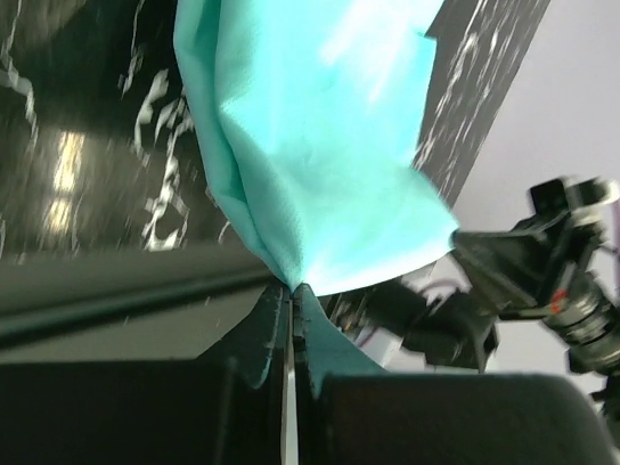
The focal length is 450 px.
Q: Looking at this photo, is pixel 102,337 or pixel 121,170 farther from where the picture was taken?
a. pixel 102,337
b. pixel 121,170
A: a
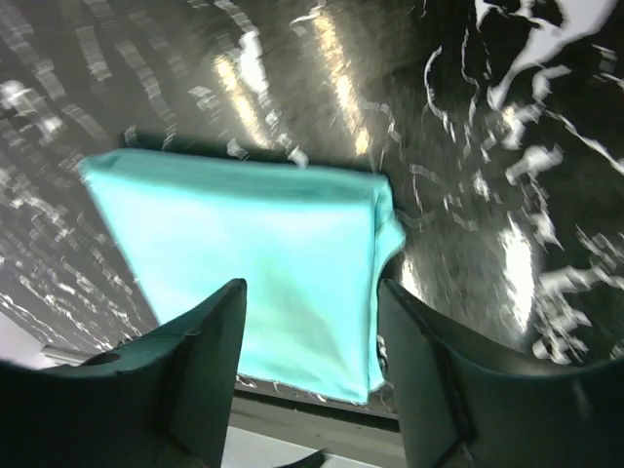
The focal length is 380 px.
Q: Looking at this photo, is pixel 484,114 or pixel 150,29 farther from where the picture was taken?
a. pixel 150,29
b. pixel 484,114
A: a
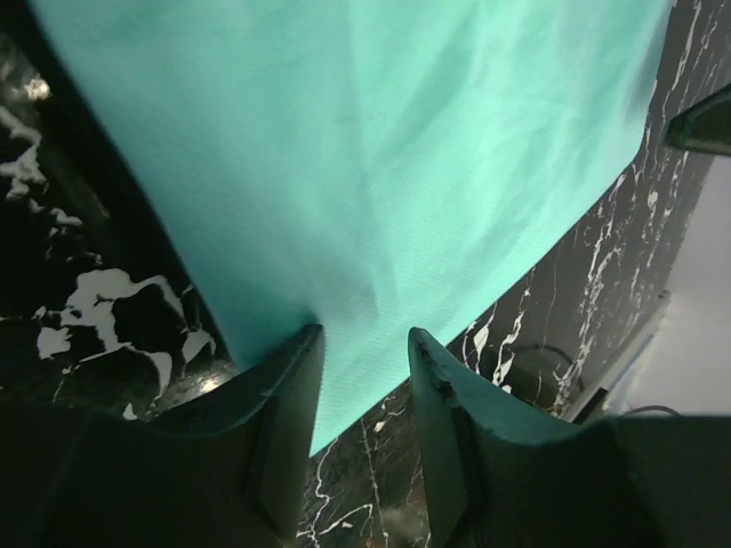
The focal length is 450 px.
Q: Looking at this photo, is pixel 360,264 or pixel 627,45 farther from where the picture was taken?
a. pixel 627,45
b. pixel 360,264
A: a
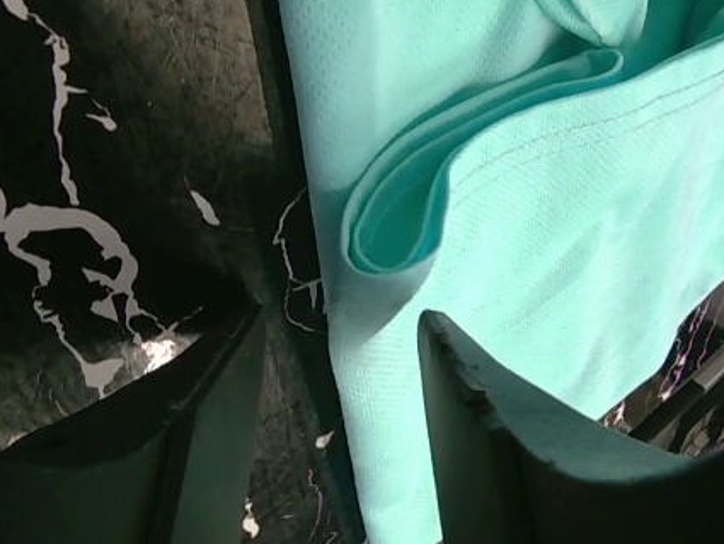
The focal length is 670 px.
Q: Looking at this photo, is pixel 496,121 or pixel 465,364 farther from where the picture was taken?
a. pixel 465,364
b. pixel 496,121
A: b
